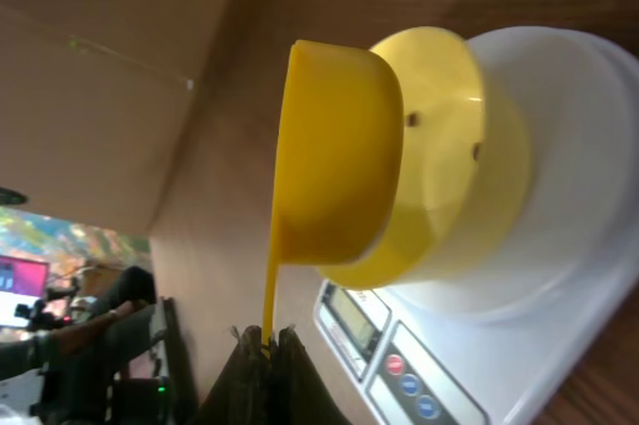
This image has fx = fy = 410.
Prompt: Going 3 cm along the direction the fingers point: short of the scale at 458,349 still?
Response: Yep.

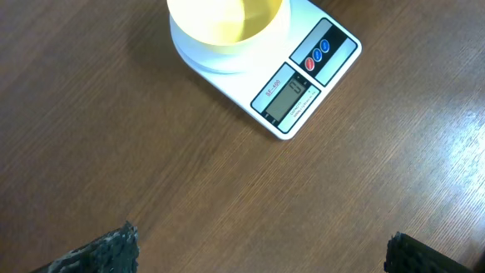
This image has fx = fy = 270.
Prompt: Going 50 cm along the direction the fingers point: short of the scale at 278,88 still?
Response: Nope.

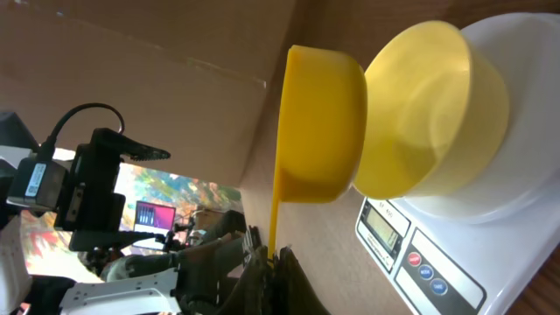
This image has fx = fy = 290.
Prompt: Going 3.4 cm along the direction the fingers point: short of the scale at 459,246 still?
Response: Yep.

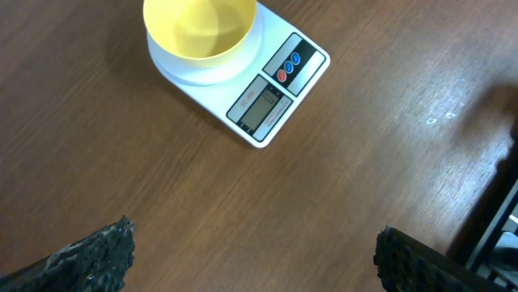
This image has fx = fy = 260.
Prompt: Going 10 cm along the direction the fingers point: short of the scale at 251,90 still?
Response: Yep.

